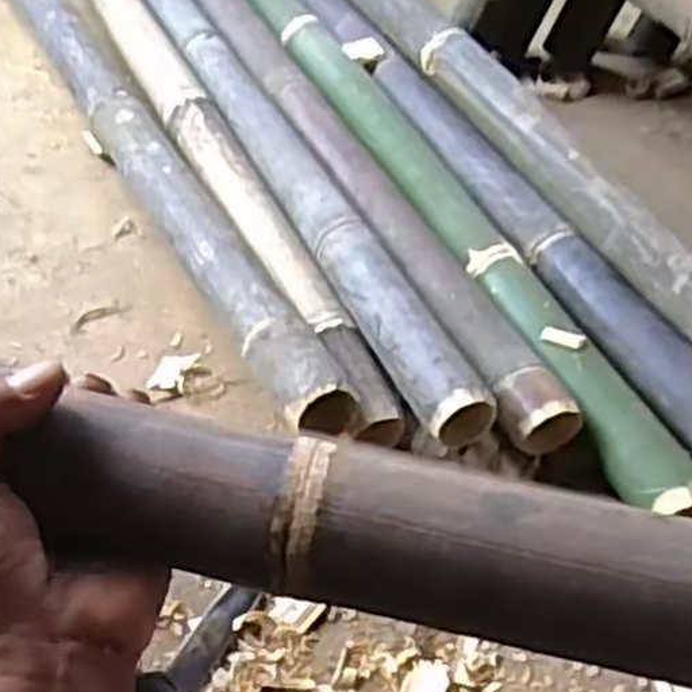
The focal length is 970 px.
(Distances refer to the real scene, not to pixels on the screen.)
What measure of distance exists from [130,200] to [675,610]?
0.949 m

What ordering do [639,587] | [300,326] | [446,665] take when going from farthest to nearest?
[300,326] → [446,665] → [639,587]

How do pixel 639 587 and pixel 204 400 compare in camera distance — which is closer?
pixel 639 587

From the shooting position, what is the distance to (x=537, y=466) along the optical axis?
0.943 metres

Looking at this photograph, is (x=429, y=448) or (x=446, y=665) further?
(x=429, y=448)

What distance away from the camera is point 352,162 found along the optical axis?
116.6cm

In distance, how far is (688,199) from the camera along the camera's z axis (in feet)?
4.239

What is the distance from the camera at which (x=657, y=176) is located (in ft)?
4.310

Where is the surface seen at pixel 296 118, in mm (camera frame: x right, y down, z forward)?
(-64, -272, 1219)

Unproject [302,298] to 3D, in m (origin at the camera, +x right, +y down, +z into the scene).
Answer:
(-0.047, -0.047, 0.995)

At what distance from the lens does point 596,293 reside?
105.2cm

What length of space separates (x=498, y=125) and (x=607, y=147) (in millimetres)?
208

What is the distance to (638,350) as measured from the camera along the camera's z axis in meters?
1.004

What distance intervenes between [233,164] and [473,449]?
44.3 cm

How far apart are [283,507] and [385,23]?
1110 millimetres

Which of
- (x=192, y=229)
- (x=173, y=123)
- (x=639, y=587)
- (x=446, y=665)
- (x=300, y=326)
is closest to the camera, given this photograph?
(x=639, y=587)

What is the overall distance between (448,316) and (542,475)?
179 mm

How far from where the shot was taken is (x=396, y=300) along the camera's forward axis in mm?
959

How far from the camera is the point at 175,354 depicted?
1.004 m

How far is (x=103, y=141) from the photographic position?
1204 millimetres

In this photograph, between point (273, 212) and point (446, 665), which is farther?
point (273, 212)

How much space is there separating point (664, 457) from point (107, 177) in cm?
72.5

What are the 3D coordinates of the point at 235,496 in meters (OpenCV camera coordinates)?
(-0.039, 0.053, 0.334)
